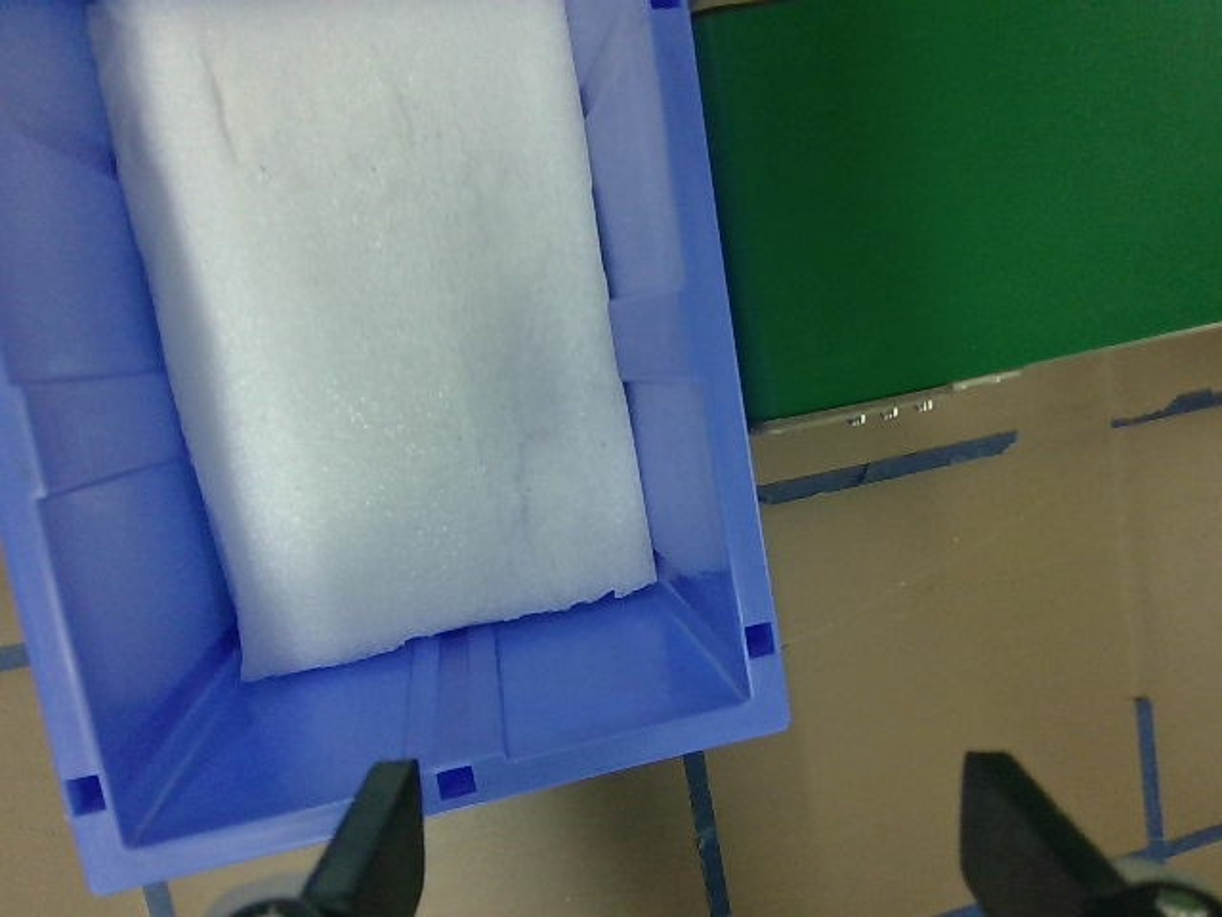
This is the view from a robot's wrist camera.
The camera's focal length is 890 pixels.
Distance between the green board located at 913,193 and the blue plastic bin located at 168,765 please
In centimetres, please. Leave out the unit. 32.2
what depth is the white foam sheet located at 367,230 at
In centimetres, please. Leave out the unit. 33.7
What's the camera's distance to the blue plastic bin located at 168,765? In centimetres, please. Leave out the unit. 27.3
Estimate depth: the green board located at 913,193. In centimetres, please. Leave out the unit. 33.2
